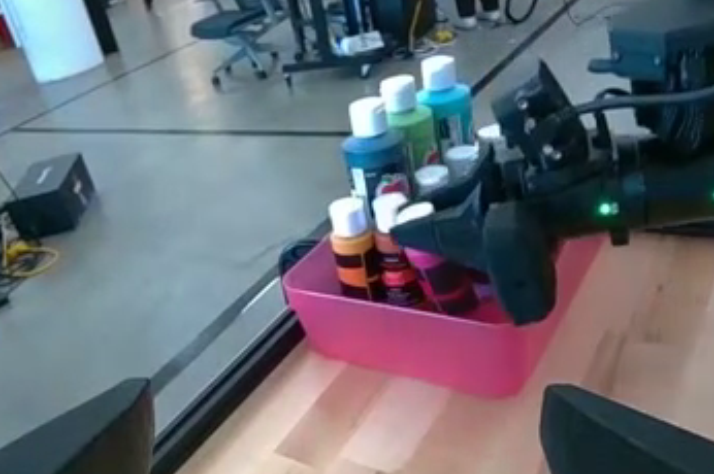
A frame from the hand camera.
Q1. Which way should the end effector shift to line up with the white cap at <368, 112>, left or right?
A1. Right

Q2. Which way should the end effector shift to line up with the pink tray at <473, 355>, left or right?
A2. Right

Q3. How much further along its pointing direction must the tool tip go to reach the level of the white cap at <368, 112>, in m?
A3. 0.423 meters

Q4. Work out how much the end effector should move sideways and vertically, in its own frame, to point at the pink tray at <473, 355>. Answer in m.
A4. 0.108 meters right, 0.129 meters down

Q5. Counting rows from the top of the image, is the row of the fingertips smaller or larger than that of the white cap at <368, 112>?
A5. Larger

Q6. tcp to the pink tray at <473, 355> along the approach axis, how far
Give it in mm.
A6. 294 millimeters

